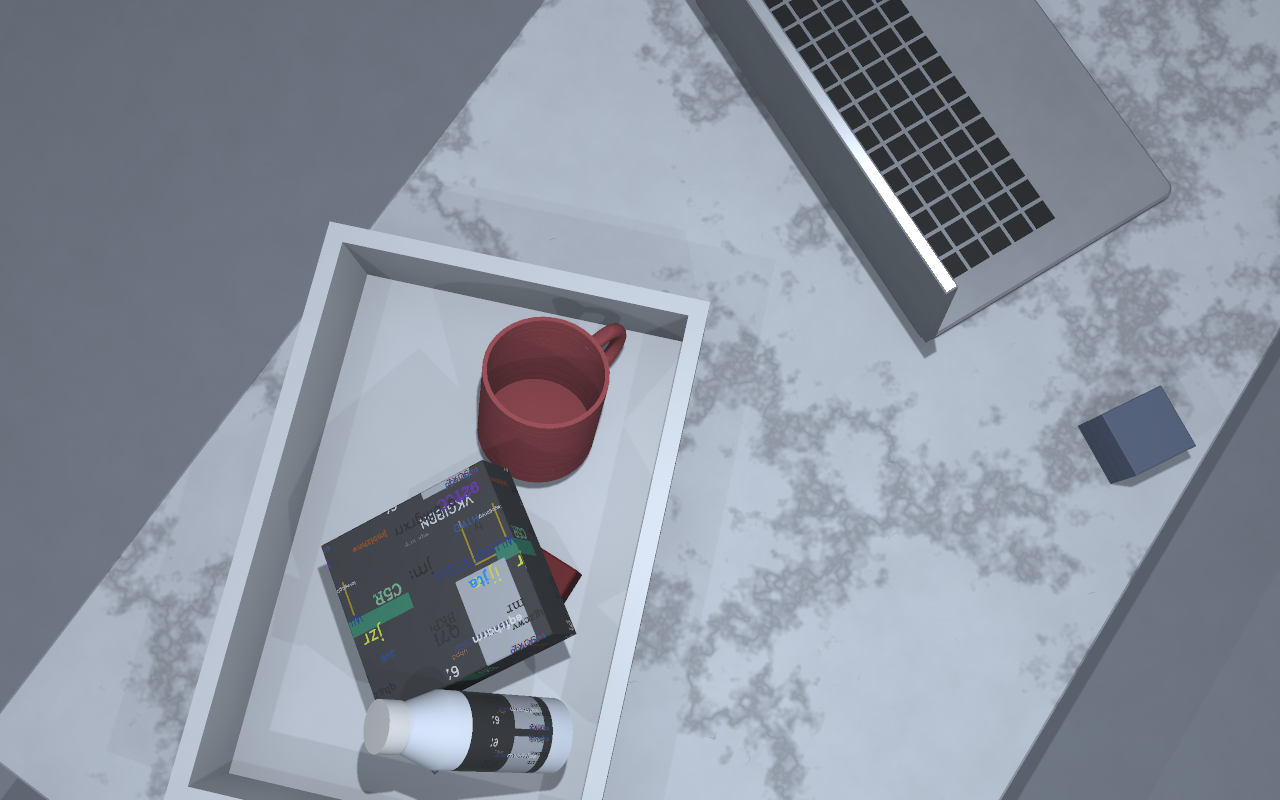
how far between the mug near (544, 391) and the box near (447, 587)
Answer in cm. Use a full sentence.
In the real scene, the mug near (544, 391) and the box near (447, 587) are separated by 18 centimetres, point to point.
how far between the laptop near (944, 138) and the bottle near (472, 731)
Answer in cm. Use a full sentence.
In the real scene, the laptop near (944, 138) and the bottle near (472, 731) are separated by 53 centimetres, point to point.
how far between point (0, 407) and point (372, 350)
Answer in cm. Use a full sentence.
In the real scene, point (0, 407) and point (372, 350) are separated by 111 centimetres, point to point.
